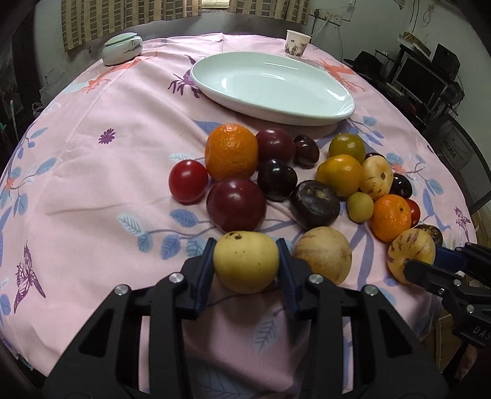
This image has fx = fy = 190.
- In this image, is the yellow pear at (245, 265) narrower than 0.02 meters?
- No
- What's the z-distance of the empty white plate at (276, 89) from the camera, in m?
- Estimated at 0.261 meters.
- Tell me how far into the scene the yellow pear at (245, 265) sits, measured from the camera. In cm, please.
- Roughly 8.8 centimeters from the viewpoint.
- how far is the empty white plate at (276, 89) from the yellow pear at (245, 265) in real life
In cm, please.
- 26.9 centimeters or so.
